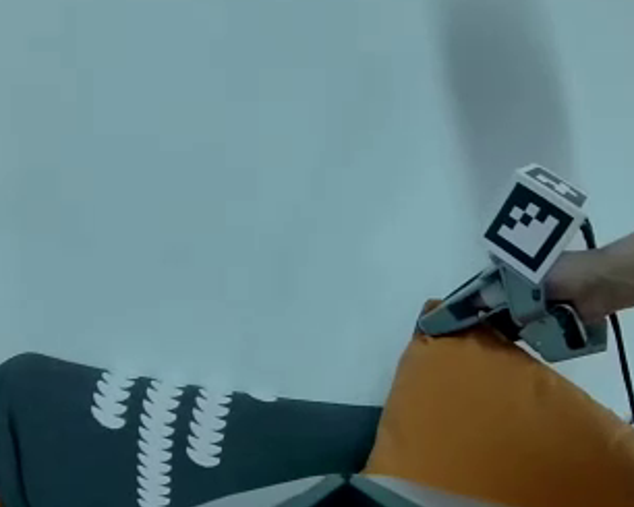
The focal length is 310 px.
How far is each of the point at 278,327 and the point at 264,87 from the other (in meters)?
0.32

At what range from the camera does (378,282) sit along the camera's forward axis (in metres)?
0.47

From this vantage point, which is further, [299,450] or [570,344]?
[299,450]

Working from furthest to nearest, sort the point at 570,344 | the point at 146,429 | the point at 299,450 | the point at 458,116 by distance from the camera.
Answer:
the point at 458,116 > the point at 299,450 > the point at 146,429 > the point at 570,344

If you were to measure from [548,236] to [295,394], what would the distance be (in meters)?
0.41

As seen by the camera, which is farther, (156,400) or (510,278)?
(156,400)

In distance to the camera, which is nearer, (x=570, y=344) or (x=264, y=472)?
(x=570, y=344)

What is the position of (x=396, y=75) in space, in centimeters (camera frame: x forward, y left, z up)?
(42.7, -10.6, 26.0)

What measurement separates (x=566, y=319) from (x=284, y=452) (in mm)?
397

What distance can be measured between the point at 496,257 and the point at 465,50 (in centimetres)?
38.6

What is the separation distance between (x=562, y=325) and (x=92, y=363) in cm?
58.5

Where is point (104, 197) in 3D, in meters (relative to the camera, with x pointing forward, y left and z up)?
(0.374, 0.269, 0.081)

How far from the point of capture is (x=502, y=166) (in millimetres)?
481

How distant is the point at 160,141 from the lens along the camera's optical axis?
0.38 meters

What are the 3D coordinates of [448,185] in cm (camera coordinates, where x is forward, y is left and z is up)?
(46.7, -20.1, 11.3)

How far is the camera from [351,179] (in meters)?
0.44

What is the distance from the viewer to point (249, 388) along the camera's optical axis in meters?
0.44

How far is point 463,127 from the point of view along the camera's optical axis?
18.01 inches

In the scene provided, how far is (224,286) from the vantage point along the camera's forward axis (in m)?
0.42

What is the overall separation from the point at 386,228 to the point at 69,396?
1.624 feet

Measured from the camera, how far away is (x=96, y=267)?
14.97 inches

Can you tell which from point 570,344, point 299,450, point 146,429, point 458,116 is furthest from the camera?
point 458,116

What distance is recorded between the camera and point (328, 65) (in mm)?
408
